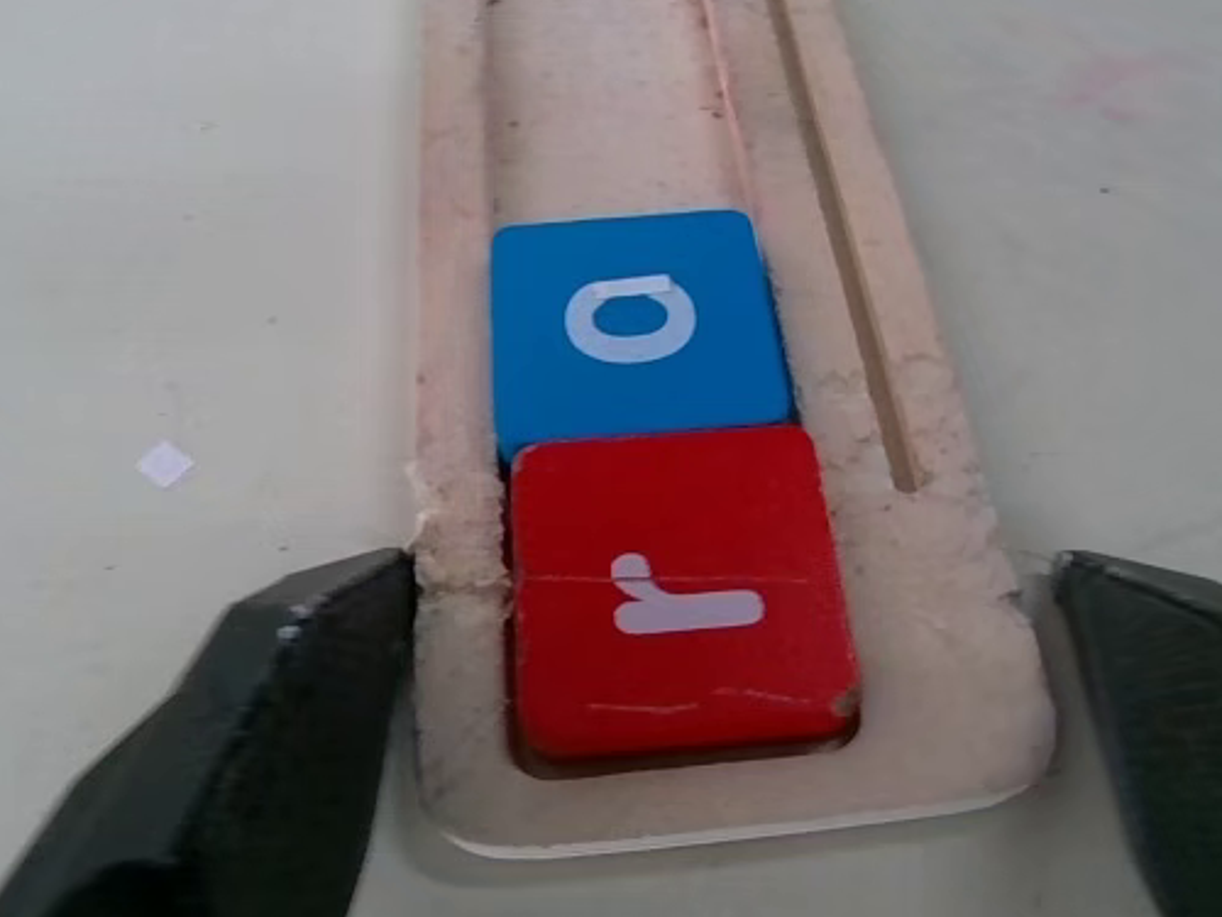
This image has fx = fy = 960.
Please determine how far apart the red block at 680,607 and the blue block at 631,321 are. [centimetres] About 3.4 centimetres, straight-line.
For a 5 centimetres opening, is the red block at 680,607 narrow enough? Yep.
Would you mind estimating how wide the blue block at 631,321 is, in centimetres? Around 3.0 centimetres, I'd say.
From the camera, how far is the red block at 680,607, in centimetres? I'd say 8.8 centimetres.
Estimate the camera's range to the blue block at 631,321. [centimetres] 10.3 centimetres or so.
